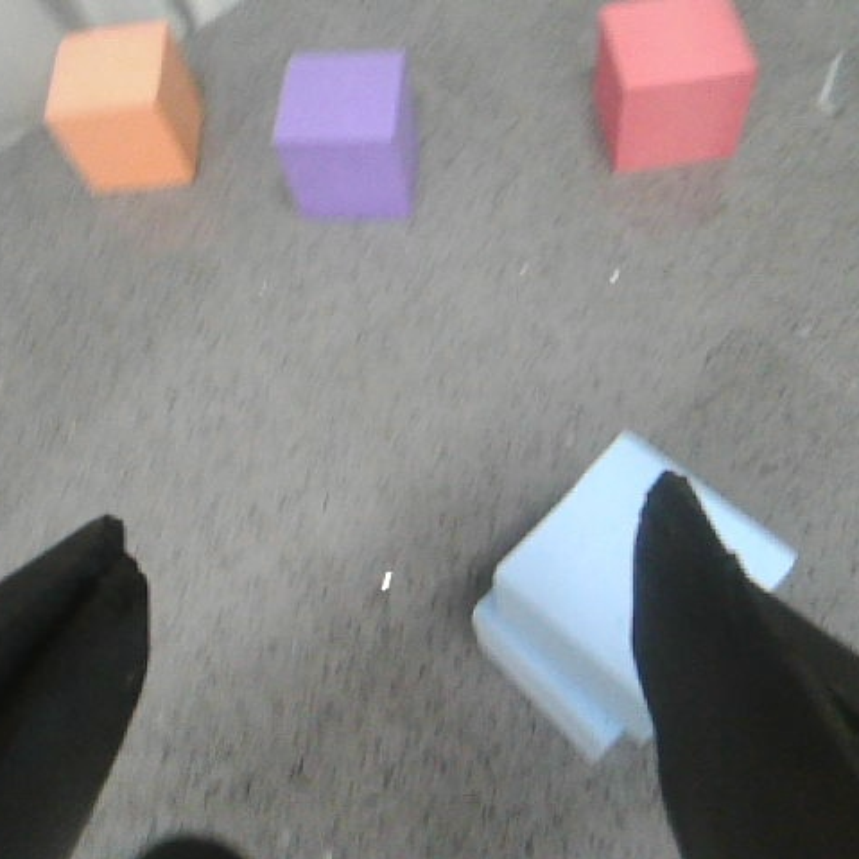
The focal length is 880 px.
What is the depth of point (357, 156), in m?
0.425
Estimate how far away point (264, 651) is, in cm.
36.2
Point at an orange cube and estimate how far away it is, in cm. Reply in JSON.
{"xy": [124, 99], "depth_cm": 44.5}
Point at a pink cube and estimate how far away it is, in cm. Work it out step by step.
Pixel: (675, 85)
Endpoints: (594, 86), (754, 86)
Size in pixels = 754 - 594 = 160 px
True size ≈ 8.0 cm
Distance = focal length · true size / size in pixels = 880 · 8.0 / 160 = 44.0 cm
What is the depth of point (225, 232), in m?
0.474
